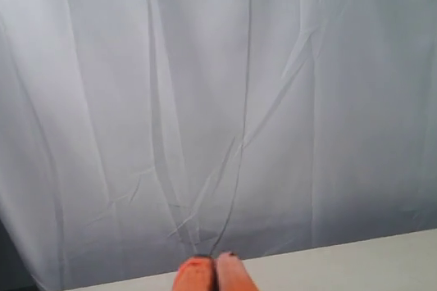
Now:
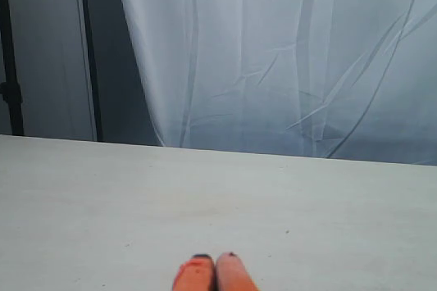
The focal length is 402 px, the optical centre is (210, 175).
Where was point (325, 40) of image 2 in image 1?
[181, 159]
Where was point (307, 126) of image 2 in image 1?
[183, 233]
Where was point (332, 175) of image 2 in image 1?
hidden
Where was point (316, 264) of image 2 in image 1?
out of view
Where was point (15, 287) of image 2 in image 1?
out of view
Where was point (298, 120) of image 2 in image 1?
[175, 229]
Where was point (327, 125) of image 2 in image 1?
[201, 228]
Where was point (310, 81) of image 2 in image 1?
[176, 195]
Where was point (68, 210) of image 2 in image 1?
out of view
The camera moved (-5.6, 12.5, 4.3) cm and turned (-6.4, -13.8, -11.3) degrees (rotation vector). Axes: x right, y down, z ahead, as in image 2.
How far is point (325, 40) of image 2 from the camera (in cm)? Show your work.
In image 1: (181, 159)
Lens distortion: small
Corrected for the turn = (181, 159) rotated by (6.4, 13.8, 11.3) degrees = (287, 117)
Parallax in y = 117 - 40 = 77 px
Pixels from centre = 117 - 175 = -58 px
Depth = (focal length × move down - pixels from centre × move ahead) / parallax = (402 × 12.5 - (-58) × 4.3) / 77 = (5025 - (-249.4)) / 77 = 5274.4 / 77 = 68.5 cm
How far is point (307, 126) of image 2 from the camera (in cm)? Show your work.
In image 1: (183, 233)
Lens distortion: small
Corrected for the turn = (183, 233) rotated by (6.4, 13.8, 11.3) degrees = (273, 191)
Parallax in y = 191 - 126 = 65 px
Pixels from centre = 191 - 175 = 16 px
Depth = (focal length × move down - pixels from centre × move ahead) / parallax = (402 × 12.5 - 16 × 4.3) / 65 = (5025 - 68.8) / 65 = 4956.2 / 65 = 76.2 cm
